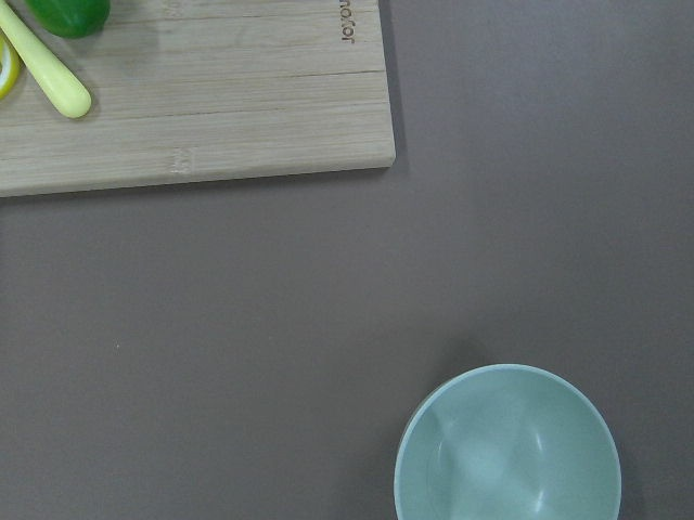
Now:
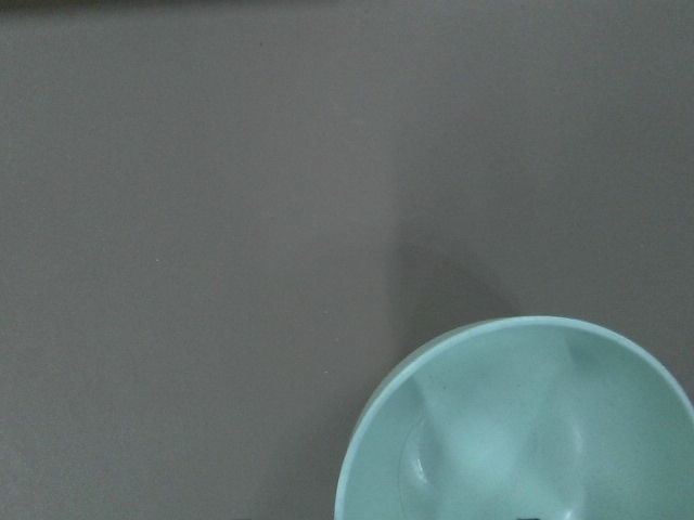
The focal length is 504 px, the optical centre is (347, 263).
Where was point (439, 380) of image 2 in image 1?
[450, 413]
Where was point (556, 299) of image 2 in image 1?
[523, 359]
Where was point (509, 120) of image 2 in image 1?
[485, 247]
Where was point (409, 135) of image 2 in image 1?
[424, 257]
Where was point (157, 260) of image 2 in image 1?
[270, 337]
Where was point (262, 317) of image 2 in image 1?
[335, 373]
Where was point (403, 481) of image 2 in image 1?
[430, 483]
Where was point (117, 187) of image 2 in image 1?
[247, 292]
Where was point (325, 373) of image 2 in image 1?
[376, 410]
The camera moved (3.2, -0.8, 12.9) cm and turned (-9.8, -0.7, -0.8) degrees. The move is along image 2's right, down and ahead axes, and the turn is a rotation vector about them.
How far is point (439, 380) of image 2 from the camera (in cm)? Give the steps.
In image 1: (450, 413)
Lens distortion: small
Corrected for the turn = (450, 413) rotated by (9.8, 0.7, 0.8) degrees = (451, 325)
Parallax in y = 325 − 380 = -55 px
Pixels from centre = 325 − 263 = 62 px
Depth = (focal length × move down − pixels from centre × move ahead) / parallax = (504 × (-0.8) − 62 × 12.9) / (-55) = (-403.2 − 799.8) / (-55) = -1203 / (-55) = 21.9 cm
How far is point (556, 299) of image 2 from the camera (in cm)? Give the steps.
In image 1: (523, 359)
Lens distortion: small
Corrected for the turn = (523, 359) rotated by (9.8, 0.7, 0.8) degrees = (526, 274)
Parallax in x = 526 − 556 = -30 px
Pixels from centre = 526 − 347 = 179 px
Depth = (focal length × move right − pixels from centre × move ahead) / parallax = (504 × 3.2 − 179 × 12.9) / (-30) = (1612.8 − 2309.1) / (-30) = -696.3 / (-30) = 23.2 cm
